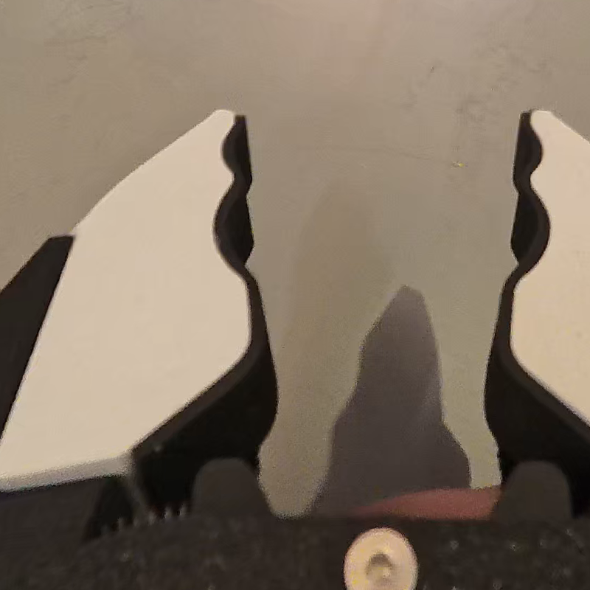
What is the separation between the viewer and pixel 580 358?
7.1 centimetres

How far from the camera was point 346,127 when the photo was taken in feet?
0.693

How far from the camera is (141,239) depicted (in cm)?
9.4

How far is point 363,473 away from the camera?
0.556 feet

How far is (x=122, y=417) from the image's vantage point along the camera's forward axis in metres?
0.073

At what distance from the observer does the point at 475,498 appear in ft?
0.543
